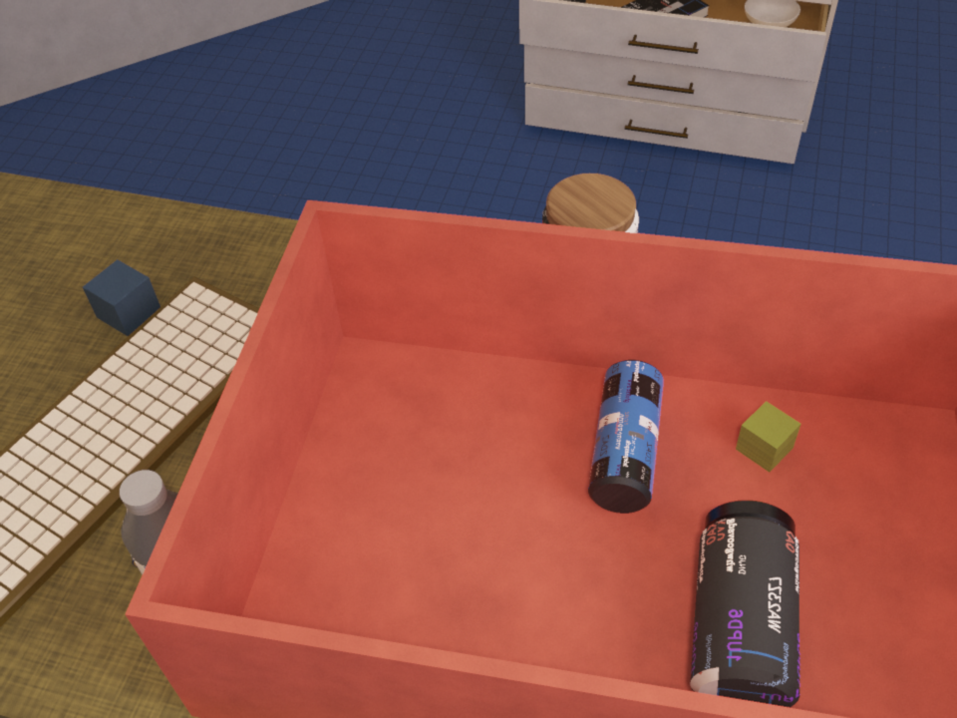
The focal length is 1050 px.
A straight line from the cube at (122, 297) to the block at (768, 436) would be 62.3 cm long.
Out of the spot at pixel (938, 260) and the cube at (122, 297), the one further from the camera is the spot at pixel (938, 260).
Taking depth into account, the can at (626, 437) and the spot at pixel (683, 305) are 12.9 cm apart.
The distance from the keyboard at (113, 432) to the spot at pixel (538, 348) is 40.0 cm.
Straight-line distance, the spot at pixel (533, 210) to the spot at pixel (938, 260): 93.8 cm.
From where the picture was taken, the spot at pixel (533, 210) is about 255.1 cm away.
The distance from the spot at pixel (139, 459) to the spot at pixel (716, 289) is 52.9 cm.
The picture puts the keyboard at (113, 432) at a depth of 95.6 cm.
